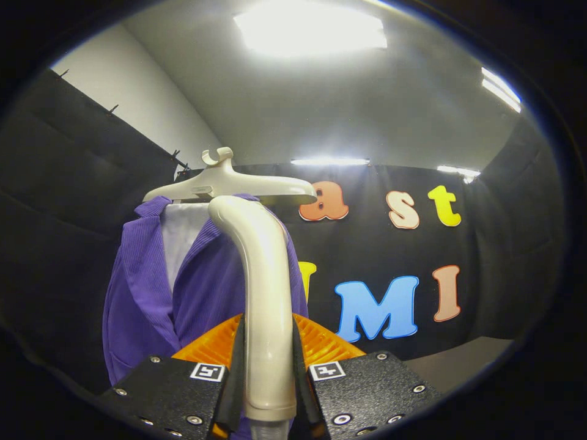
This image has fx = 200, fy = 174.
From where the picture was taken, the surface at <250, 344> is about 4 in away.
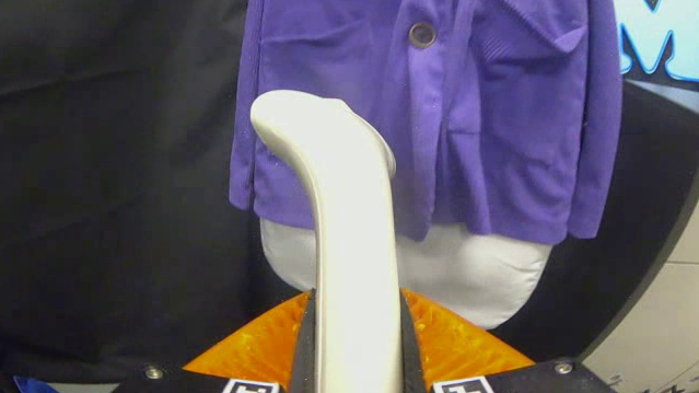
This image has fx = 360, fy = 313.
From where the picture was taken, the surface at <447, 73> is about 10 in away.
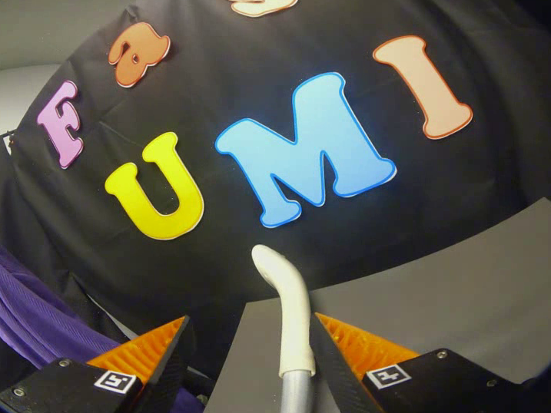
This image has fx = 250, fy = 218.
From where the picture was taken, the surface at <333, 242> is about 25 in away.
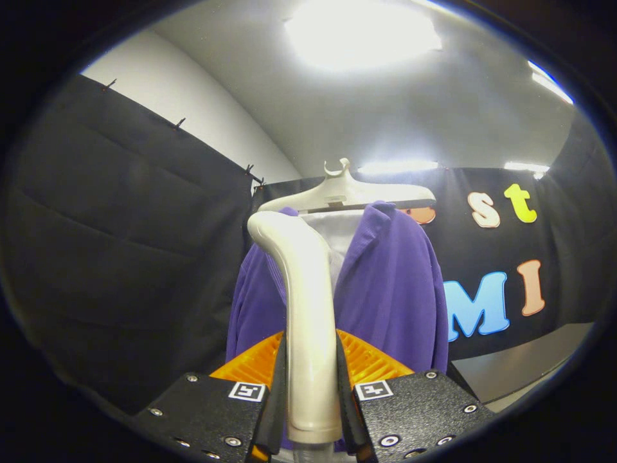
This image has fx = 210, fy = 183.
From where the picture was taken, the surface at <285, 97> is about 69 in away.
